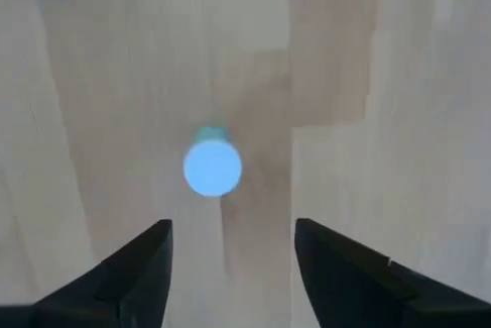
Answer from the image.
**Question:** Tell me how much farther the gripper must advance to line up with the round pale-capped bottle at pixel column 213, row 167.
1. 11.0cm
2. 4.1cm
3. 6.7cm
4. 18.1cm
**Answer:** 2. 4.1cm

